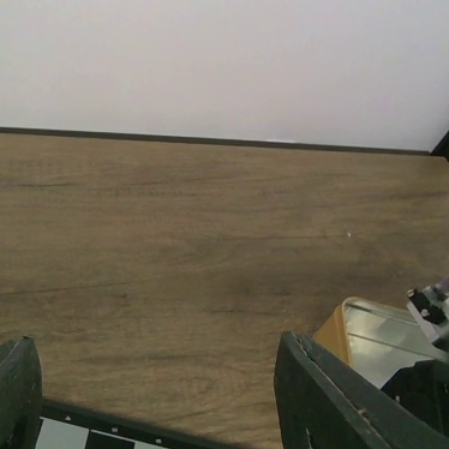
how far is the board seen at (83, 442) away from the gripper tips
Use cm.
Answer: About 26.1 cm.
